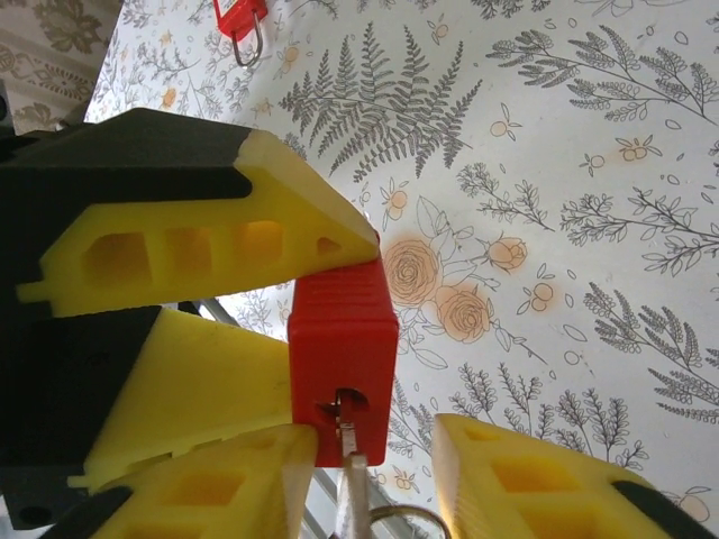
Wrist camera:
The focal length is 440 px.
Using screen coordinates where y increases downward, is the dy needed to move a cursor from the red padlock to the key seen at (x=351, y=444) negative or positive?
=> positive
Which of the red padlock or the key seen at (x=351, y=444) sits with a smaller gap to the image's upper border?
=> the red padlock
